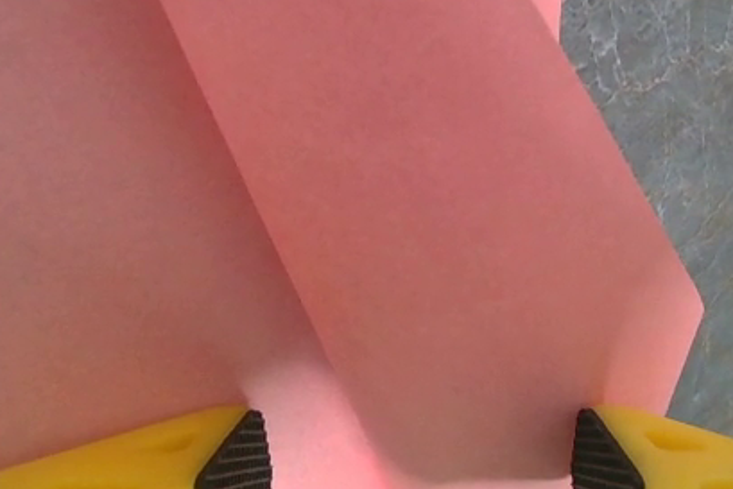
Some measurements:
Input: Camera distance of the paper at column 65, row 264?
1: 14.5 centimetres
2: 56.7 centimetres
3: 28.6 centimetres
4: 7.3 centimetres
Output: 4
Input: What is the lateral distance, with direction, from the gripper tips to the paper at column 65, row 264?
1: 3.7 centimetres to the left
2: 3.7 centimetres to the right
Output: 1
